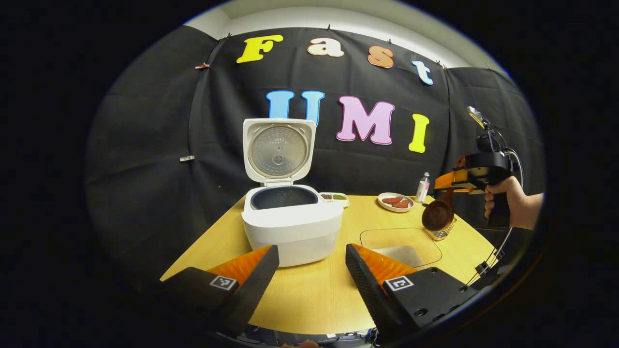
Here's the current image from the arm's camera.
[request] Before the grasp: does the lid seen at (278,138) fit within a 13 inches grip aperture? Write 1 for yes and 0 for no.
[reply] 1
[request] Depth reading at the lid seen at (278,138), in inches?
[reply] Around 19.1 inches
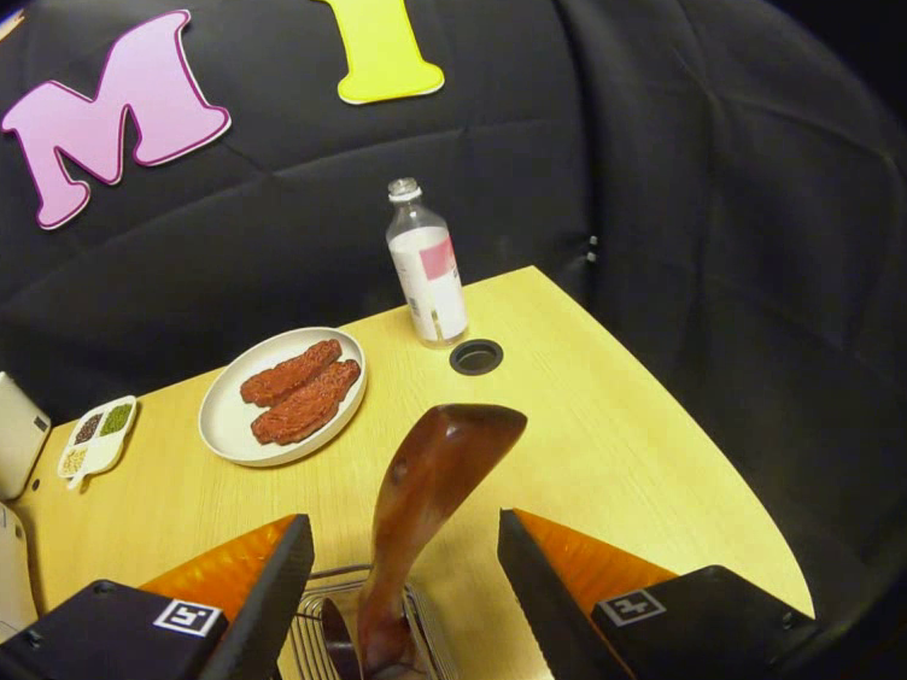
[request] Before the grasp: does the small bottle fit within a 1 inch grip aperture? Write 1 for yes and 0 for no.
[reply] 0
[request] Depth reading at the small bottle, in inches?
[reply] Around 13.7 inches
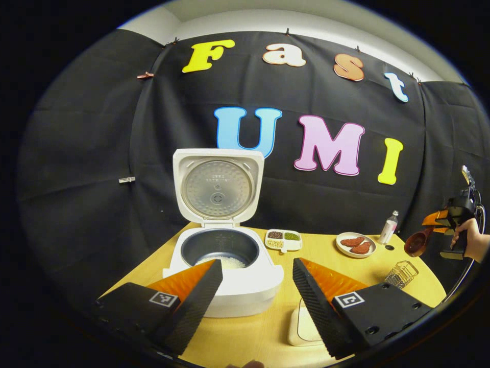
[request] Depth reading at the lid seen at (217,173), in inches?
[reply] Around 16.7 inches
